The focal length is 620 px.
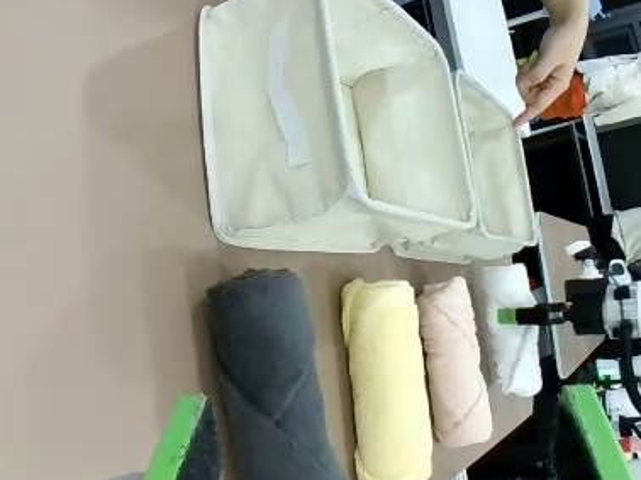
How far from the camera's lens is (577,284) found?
0.90m

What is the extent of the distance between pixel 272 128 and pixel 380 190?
25.0 centimetres

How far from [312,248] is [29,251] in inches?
11.91

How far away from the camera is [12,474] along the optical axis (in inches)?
12.00

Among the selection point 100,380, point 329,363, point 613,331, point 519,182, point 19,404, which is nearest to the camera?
point 19,404

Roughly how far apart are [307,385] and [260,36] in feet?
0.93

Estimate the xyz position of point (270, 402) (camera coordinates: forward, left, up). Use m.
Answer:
(0.424, 0.036, -0.114)

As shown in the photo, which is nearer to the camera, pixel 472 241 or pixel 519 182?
pixel 472 241

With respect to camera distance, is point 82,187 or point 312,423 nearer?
point 82,187

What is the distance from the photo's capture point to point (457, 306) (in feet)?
2.44

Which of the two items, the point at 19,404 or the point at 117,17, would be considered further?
the point at 117,17

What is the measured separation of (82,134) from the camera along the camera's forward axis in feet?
1.30

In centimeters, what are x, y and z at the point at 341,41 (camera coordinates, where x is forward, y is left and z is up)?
(60.8, -1.9, 20.3)

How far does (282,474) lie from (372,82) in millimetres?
466

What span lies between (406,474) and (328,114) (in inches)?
13.67

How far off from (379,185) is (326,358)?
22.1cm

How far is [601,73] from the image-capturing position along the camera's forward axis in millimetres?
3242

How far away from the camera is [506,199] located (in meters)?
0.94

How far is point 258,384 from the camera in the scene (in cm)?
42.7

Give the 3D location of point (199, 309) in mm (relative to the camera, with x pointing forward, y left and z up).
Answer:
(463, 93, -53)

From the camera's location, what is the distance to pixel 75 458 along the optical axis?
343 mm

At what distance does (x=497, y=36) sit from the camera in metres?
1.57

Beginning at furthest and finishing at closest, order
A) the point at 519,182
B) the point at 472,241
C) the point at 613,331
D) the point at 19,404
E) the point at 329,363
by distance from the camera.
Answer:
the point at 519,182
the point at 613,331
the point at 472,241
the point at 329,363
the point at 19,404
